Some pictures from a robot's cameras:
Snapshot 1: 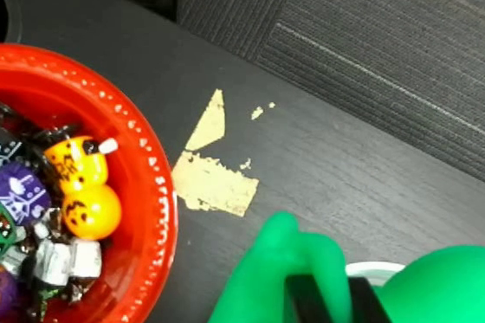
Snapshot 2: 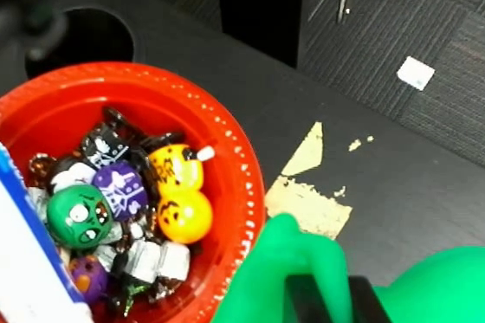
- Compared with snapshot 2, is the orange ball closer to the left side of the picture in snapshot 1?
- Yes.
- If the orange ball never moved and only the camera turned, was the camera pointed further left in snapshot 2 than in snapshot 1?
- Yes.
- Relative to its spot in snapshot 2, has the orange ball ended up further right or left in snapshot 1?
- Left.
